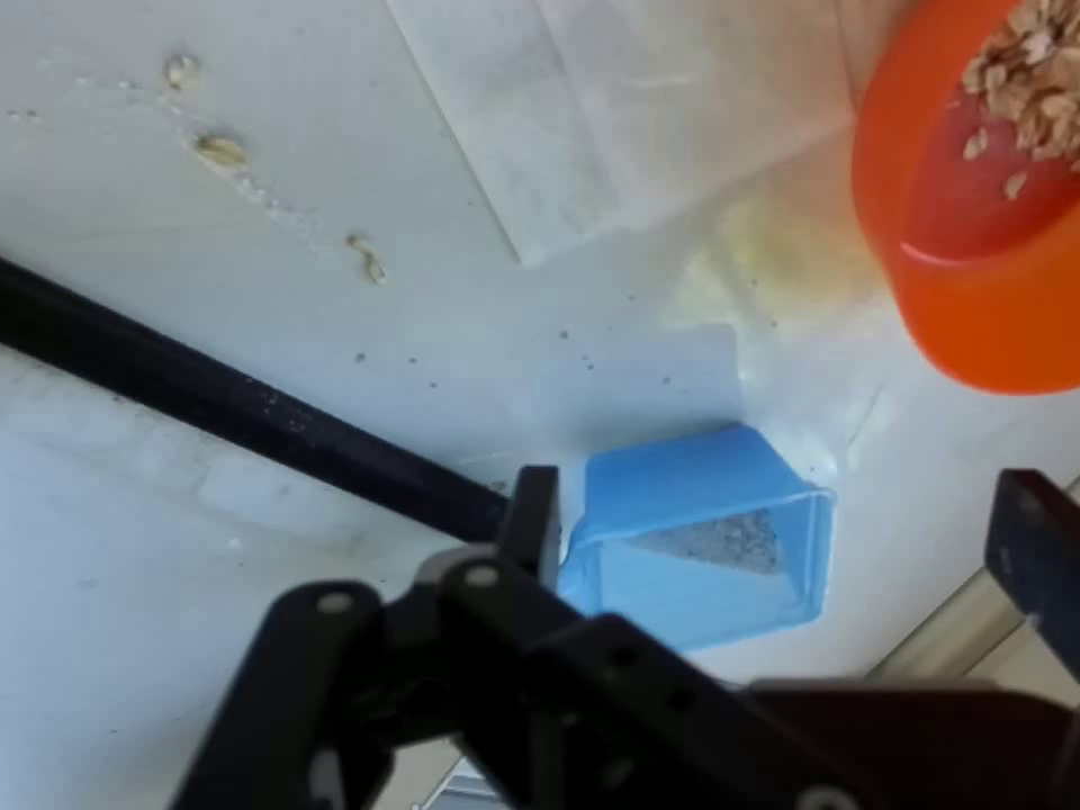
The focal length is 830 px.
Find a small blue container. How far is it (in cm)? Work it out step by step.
Position in the image: (699, 549)
Opposite edges: (674, 440), (716, 644)
Apparent size = √((716 − 674)² + (644 − 440)²) = 208 px
True size ≈ 6.9 cm
Depth = focal length × true size / apparent size = 830 × 6.9 / 208 = 27.5 cm
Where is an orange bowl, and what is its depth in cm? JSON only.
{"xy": [1044, 305], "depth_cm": 24.4}
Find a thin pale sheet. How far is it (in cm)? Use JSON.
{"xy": [709, 77], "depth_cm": 20.3}
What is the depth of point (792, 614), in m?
0.271
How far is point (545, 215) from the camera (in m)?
0.215
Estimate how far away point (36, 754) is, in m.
0.280
